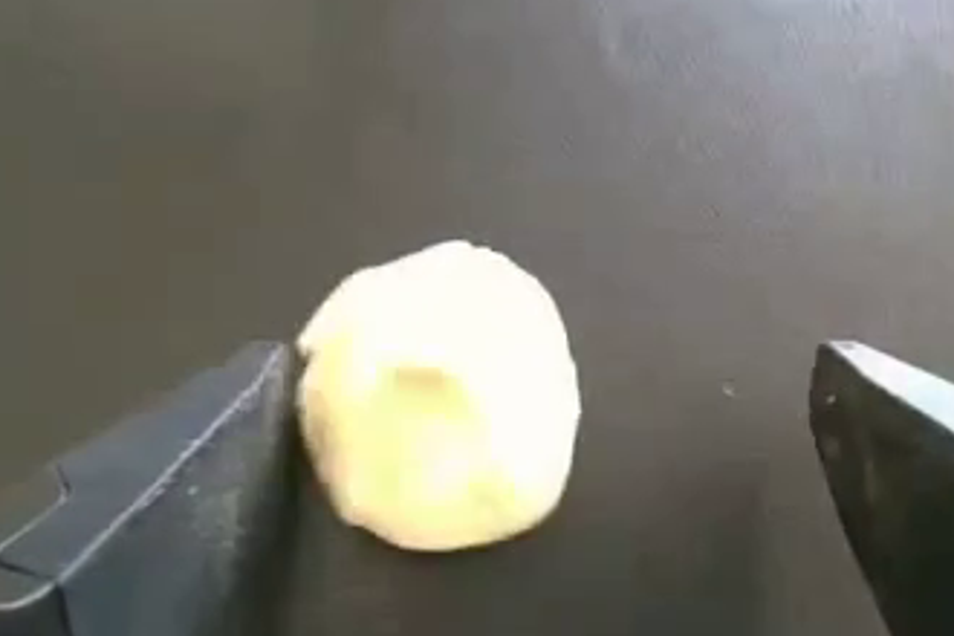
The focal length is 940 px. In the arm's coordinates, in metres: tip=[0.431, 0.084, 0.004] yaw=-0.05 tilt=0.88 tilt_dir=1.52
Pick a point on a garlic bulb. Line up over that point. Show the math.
Garlic bulb: at (437, 394)
Going straight down, the gripper lands at: (578, 415)
Error right in the picture ≈ -0.016 m
Error up in the picture ≈ 0.000 m
Picture right, in the arm's axes = (cos(yaw), sin(yaw)) = (cos(-0.05), sin(-0.05)) = (0.999, -0.050)
Picture up, in the arm's axes = (-sin(yaw), cos(yaw)) = (0.050, 0.999)
Move = error right * picture right + error up * picture up = -0.016 * (0.999, -0.050) + 0.000 * (0.050, 0.999) = (-0.016, 0.001) m
Target = tip + move = (0.431, 0.084) + (-0.016, 0.001) = (0.415, 0.085) m
Distance to move = sqrt((-0.016)^2 + 0.001^2) = 0.016 m
Lined up before moving (within 0.02 m)? 0.016 < 0.02, so yes
